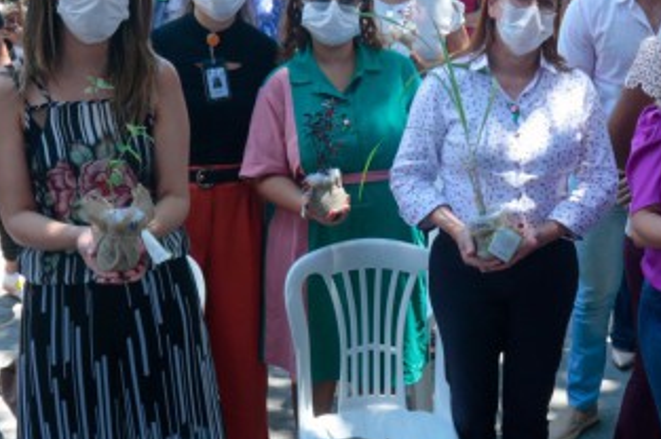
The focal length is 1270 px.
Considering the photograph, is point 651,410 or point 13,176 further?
point 651,410

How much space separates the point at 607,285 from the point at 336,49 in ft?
4.81

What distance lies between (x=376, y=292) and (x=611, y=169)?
91cm

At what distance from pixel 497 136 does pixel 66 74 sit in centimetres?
127

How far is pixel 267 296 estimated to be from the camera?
182 inches

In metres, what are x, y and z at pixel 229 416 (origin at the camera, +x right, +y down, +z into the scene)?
(-0.37, 0.72, 4.68)

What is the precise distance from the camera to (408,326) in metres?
4.41

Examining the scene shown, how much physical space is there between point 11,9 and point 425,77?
2444mm

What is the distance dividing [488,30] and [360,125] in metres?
0.63

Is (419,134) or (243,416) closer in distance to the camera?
(419,134)

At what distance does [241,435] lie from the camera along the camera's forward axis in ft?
15.5

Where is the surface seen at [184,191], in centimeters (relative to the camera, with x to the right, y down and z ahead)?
(-41, -8, 365)

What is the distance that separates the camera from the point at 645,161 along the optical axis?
3663mm

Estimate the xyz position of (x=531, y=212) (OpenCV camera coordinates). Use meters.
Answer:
(0.61, -0.02, 3.82)

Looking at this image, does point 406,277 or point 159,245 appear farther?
point 406,277

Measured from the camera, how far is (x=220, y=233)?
4517 millimetres

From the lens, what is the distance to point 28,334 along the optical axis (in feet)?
11.7

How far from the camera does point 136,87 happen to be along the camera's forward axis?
3.54 m

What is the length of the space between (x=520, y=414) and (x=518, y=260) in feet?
1.79

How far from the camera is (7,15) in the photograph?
19.4ft

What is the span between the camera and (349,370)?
4336 millimetres
